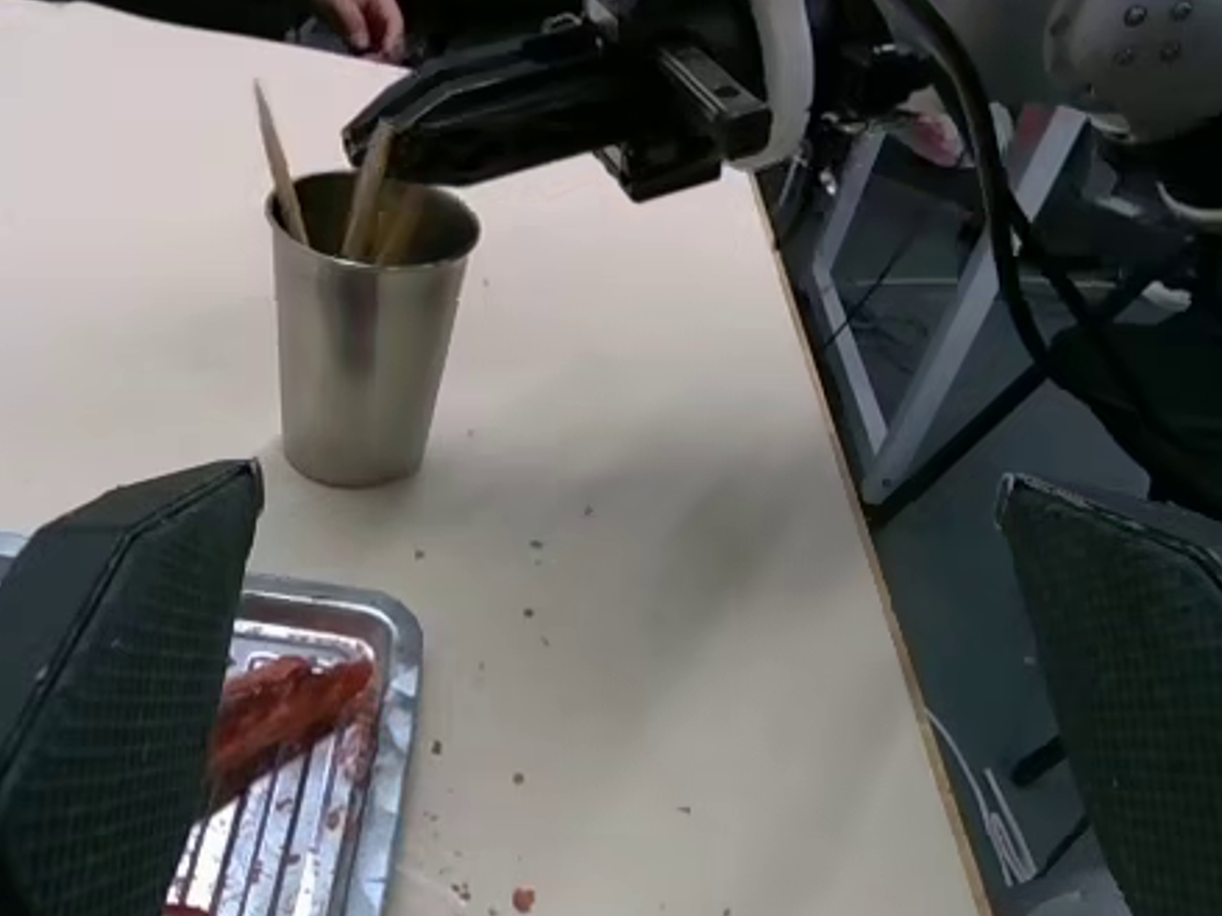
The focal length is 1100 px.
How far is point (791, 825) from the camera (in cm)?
27.7
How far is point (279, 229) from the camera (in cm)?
30.2
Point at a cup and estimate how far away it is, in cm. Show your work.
Location: (360, 332)
Edge pixels: (276, 328), (452, 328)
Span in the image = 452 - 276 = 176 px
Actual span ≈ 5.1 cm
Distance from the camera = focal length · actual span / span in the image = 1100 · 5.1 / 176 = 31.9 cm
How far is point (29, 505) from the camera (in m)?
0.307
